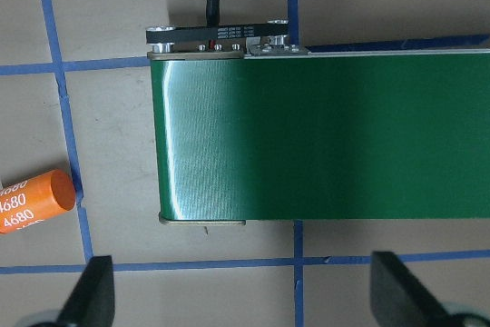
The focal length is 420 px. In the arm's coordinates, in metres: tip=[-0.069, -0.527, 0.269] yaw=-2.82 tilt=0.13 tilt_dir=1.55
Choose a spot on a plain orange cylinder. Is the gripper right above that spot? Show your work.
Plain orange cylinder: at (24, 204)
Where the gripper would land: (231, 123)
Gap right in the picture: about -0.210 m
Gap up in the picture: about -0.092 m
Picture right, in the arm's axes = (cos(yaw), sin(yaw)) = (cos(-2.82), sin(-2.82)) = (-0.949, -0.316)
Picture up, in the arm's axes = (-sin(yaw), cos(yaw)) = (0.316, -0.949)
Move = gap right * picture right + gap up * picture up = -0.210 * (-0.949, -0.316) + (-0.092) * (0.316, -0.949) = (0.170, 0.154) m
New position = tip + move = (-0.069, -0.527) + (0.170, 0.154) = (0.101, -0.373) m
Length of the move = sqrt(0.170^2 + 0.154^2) = 0.229 m
Lined up (within 0.02 m)? 0.229 >= 0.02, so no
